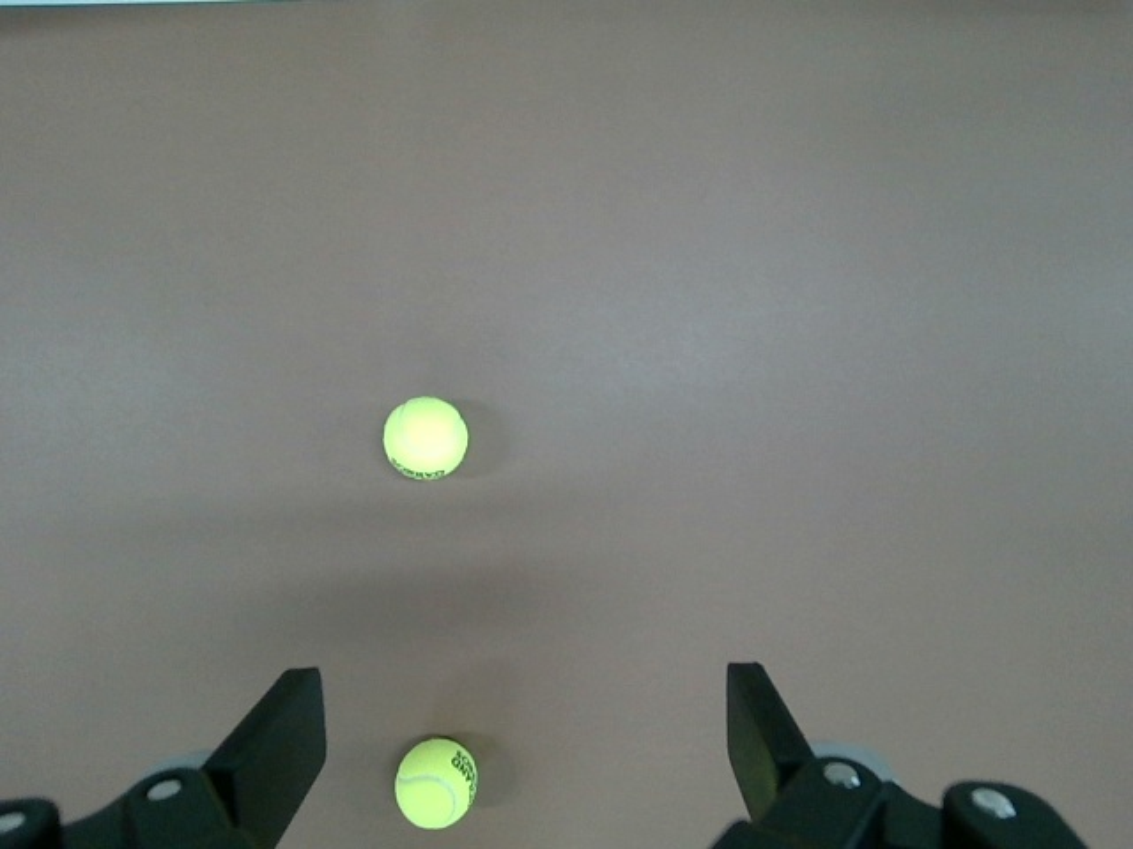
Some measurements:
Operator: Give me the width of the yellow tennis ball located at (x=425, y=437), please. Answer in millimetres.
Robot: 65 mm
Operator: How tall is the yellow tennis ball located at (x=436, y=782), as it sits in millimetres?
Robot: 60 mm
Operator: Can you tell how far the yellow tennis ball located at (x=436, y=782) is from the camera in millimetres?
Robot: 541 mm
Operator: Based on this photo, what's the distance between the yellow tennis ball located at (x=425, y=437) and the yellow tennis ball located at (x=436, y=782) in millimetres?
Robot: 275 mm
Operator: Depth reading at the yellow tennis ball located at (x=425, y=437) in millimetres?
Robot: 534 mm
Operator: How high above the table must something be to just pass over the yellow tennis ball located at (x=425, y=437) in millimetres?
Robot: 59 mm
